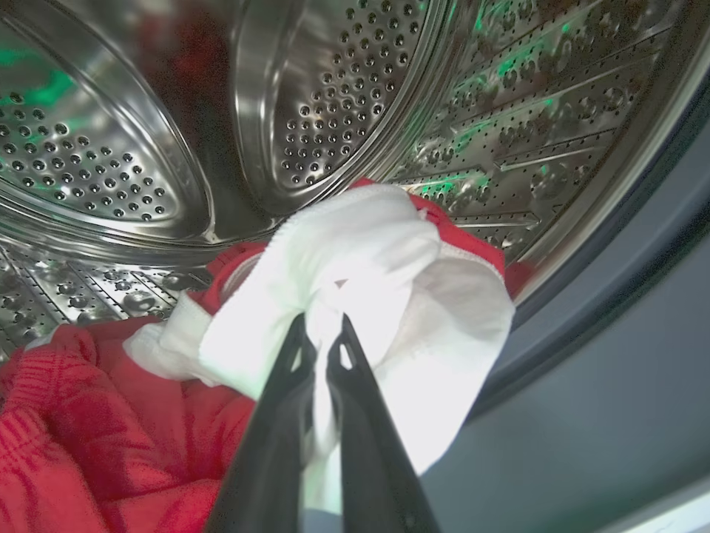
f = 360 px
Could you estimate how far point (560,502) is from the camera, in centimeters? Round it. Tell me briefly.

Somewhere near 12cm.

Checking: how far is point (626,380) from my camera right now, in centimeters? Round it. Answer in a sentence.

I'd estimate 11cm.

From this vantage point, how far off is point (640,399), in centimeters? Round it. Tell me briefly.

Roughly 11cm from the viewpoint.

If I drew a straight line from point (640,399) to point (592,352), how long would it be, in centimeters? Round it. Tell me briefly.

About 2cm.

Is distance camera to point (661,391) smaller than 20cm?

Yes.

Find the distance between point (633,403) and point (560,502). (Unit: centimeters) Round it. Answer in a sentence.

It comes to 4cm.

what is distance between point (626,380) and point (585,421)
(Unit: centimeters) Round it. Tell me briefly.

Approximately 2cm.

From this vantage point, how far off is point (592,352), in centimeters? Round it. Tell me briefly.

Depth: 12cm.

